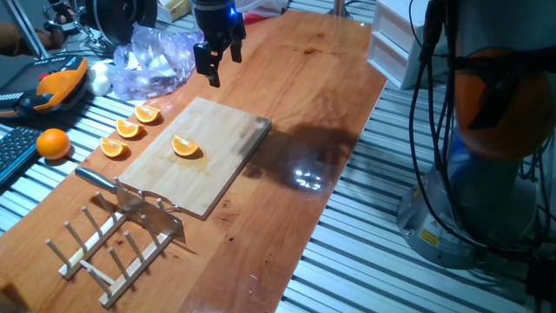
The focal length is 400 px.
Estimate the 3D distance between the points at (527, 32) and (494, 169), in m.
0.174
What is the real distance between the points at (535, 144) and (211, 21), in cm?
53.7
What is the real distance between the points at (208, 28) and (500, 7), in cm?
47.0
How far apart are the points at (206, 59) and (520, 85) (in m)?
0.505
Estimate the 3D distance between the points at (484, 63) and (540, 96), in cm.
7.3
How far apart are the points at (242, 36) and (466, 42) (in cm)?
47.2
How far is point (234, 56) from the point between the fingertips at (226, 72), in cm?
4.4
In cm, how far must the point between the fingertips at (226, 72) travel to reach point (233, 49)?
5.1
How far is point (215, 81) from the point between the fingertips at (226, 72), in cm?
5.3
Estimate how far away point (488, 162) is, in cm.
52.0
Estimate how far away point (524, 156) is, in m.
0.497
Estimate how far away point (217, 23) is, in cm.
71.6
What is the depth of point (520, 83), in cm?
46.2
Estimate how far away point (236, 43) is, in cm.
80.8
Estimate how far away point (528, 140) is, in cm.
48.3
